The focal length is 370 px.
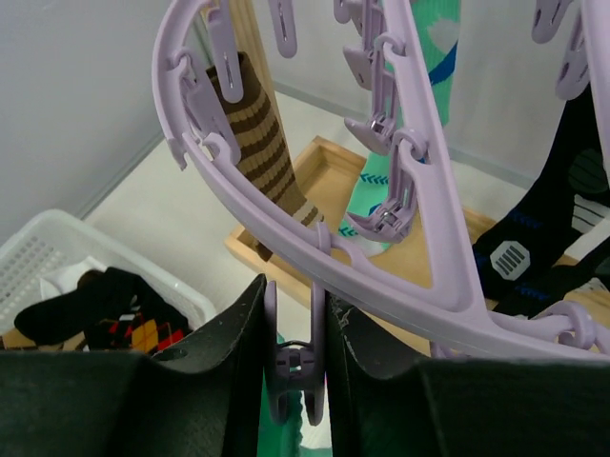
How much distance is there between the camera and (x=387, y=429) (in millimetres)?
56

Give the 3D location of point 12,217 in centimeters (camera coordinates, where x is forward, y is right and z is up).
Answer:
(63.0, -49.9, 2.4)

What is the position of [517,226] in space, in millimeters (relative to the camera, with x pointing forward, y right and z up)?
(455, 260, 7)

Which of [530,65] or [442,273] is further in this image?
[530,65]

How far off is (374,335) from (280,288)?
456 mm

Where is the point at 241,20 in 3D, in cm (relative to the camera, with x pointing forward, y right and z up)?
(32.1, -5.5, 18.3)

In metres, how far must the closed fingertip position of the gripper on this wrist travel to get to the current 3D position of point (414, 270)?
0.419

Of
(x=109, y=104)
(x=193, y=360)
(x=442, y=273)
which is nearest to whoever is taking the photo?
(x=193, y=360)

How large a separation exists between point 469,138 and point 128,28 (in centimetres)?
61.2

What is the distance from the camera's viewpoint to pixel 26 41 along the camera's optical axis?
533 mm

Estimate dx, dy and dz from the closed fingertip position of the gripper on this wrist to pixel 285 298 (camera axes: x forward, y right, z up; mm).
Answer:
(395, -25, -77)

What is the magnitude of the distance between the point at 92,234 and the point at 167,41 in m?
0.429

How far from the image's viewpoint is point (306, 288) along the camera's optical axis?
0.494 metres

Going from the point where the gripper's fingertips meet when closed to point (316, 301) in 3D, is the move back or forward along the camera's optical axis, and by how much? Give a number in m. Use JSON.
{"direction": "back", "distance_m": 0.030}

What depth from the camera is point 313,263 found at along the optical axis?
10.8cm

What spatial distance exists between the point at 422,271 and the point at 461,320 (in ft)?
1.491

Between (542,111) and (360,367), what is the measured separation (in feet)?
1.858

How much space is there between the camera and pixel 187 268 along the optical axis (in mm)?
589

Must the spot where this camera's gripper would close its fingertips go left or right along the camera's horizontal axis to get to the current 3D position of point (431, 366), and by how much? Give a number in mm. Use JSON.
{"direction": "right", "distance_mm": 17}

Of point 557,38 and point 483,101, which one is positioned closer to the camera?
point 557,38

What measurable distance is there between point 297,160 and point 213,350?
21.06 inches

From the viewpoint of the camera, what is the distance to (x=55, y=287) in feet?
1.864

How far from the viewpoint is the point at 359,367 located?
64 millimetres

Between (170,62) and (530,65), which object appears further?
(530,65)

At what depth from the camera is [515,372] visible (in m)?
0.034

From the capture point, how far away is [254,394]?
0.312 feet

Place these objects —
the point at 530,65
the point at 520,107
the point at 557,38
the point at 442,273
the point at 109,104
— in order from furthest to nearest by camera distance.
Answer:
the point at 109,104 > the point at 520,107 > the point at 530,65 > the point at 557,38 > the point at 442,273
